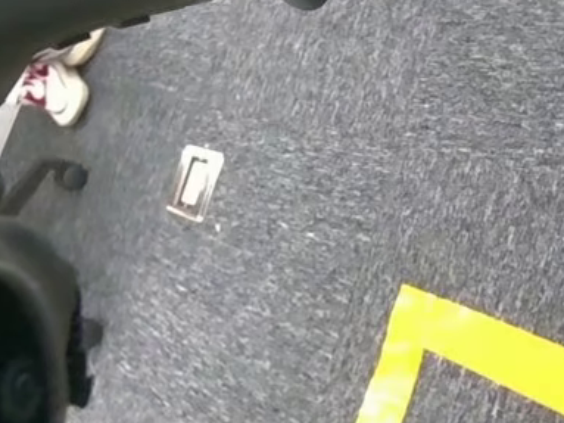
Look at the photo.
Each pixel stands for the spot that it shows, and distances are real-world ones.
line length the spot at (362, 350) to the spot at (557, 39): 45.0 centimetres
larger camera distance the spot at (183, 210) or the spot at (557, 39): the spot at (183, 210)
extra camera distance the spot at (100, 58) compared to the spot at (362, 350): 76.6 centimetres
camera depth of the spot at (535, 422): 61.7 centimetres
